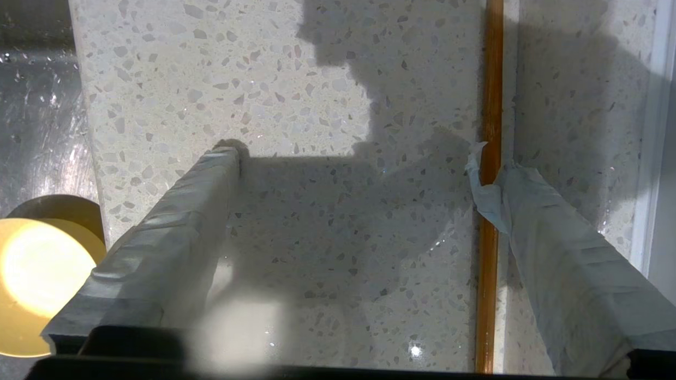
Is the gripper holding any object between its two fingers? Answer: No, the fingers are wide open and nothing is held between them.
Any idea how far the yellow-green bowl seen at (35,276) is from the speckled counter seen at (340,76)? Answer in a sentence. Answer: The estimated distance from the speckled counter seen at (340,76) to the yellow-green bowl seen at (35,276) is 36 cm.
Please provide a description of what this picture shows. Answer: Two gripper fingers wrapped in pale tape extend over a light speckled surface, with a long orange-brown strip on the right and a yellow round container beside a shiny metal area on the left.
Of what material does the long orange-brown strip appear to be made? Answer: It appears to be made of wood.
How far is the surface at (119,201) from where the picture was taken? Answer in a sentence. Answer: The camera is separated from the surface at (119,201) by 13 cm.
